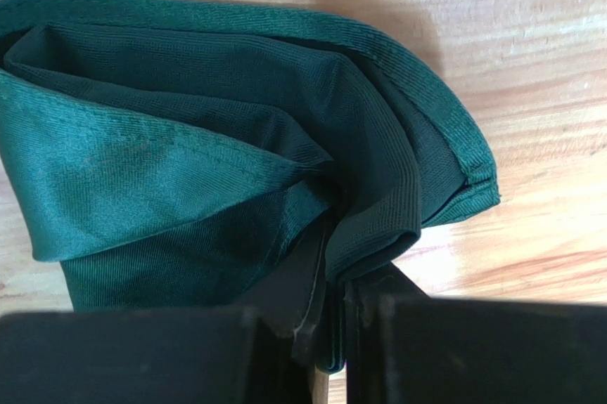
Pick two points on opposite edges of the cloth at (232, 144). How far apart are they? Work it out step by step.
True size ≈ 13.4 cm
Edges: (0, 154), (481, 134)
Size in pixels = √((481 − 0)² + (154 − 134)²) = 481 px
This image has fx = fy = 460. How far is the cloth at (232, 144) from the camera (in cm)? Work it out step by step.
Distance = focal length × true size / size in pixels = 460 × 13.4 / 481 = 12.8 cm
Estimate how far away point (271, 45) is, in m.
0.119
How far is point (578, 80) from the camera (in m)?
0.132
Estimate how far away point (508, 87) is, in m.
0.133
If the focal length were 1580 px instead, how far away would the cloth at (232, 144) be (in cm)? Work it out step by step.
Distance = focal length × true size / size in pixels = 1580 × 13.4 / 481 = 44.0 cm
